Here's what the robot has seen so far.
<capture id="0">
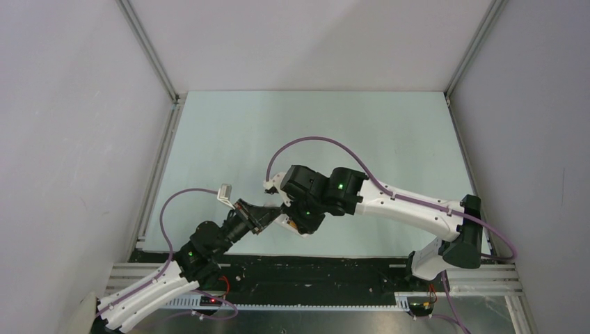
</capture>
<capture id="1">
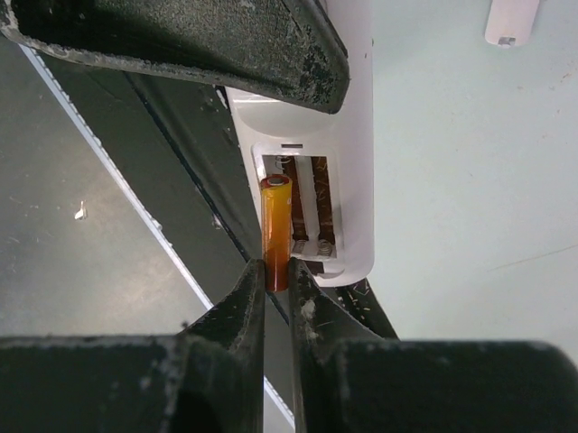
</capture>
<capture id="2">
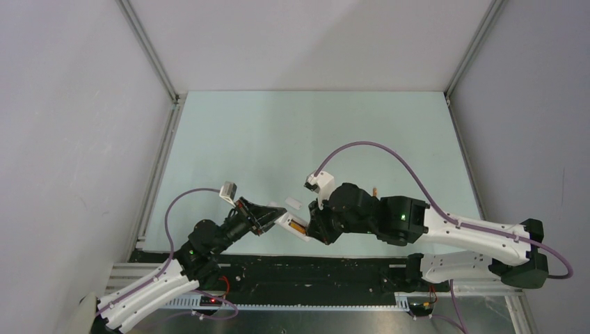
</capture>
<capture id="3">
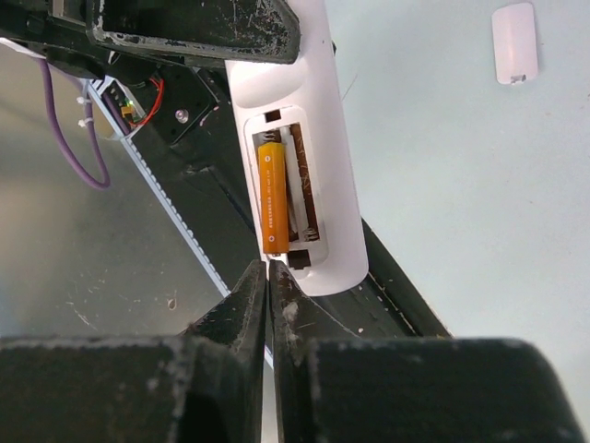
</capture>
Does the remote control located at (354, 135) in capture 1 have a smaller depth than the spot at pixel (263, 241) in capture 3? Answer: Yes.
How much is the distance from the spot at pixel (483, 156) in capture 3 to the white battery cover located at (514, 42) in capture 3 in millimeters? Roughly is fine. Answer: 88
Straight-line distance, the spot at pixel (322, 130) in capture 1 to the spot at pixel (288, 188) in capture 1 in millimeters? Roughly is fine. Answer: 24
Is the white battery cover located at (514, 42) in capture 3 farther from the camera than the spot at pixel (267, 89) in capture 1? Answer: Yes.
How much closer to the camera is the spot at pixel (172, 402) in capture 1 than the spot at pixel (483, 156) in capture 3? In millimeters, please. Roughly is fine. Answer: 296
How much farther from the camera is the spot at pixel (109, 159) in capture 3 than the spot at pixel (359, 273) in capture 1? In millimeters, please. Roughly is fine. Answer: 290
